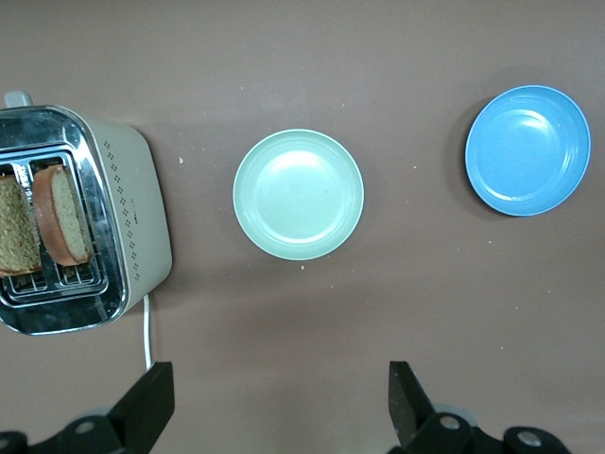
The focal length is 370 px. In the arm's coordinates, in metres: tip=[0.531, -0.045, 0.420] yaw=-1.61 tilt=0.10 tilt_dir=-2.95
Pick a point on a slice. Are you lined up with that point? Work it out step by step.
Slice: at (63, 232)
Spot straight below the gripper: (293, 222)
Gap right in the image ~ -0.223 m
Gap up in the image ~ 0.030 m, after correcting for the viewing angle (in raw pixels, the point is below the landing spot)
Image right, in the arm's axes = (cos(yaw), sin(yaw)) = (cos(-1.61), sin(-1.61)) = (-0.039, -0.999)
Image up, in the arm's axes = (-sin(yaw), cos(yaw)) = (0.999, -0.039)
Move = gap right * image right + gap up * image up = -0.223 * (-0.039, -0.999) + 0.030 * (0.999, -0.039) = (0.039, 0.222) m
Goal = tip + move = (0.531, -0.045) + (0.039, 0.222) = (0.570, 0.177) m
Length of the move = sqrt(0.039**2 + 0.222**2) = 0.225 m
Lined up (within 0.02 m)? 0.225 >= 0.02, so no
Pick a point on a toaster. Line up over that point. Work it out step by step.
Toaster: at (106, 155)
Spot straight below the gripper: (293, 222)
Gap right in the image ~ -0.205 m
Gap up in the image ~ 0.105 m
Image right, in the arm's axes = (cos(yaw), sin(yaw)) = (cos(-1.61), sin(-1.61)) = (-0.039, -0.999)
Image up, in the arm's axes = (-sin(yaw), cos(yaw)) = (0.999, -0.039)
Move = gap right * image right + gap up * image up = -0.205 * (-0.039, -0.999) + 0.105 * (0.999, -0.039) = (0.113, 0.201) m
Goal = tip + move = (0.531, -0.045) + (0.113, 0.201) = (0.644, 0.156) m
Length of the move = sqrt(0.113**2 + 0.201**2) = 0.231 m
Lined up before the move (within 0.02 m)? 0.231 >= 0.02, so no
